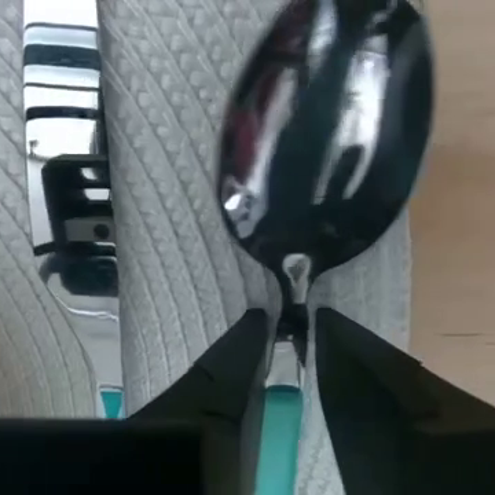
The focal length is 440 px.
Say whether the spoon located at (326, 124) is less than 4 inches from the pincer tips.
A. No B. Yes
B.

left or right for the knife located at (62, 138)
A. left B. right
A.

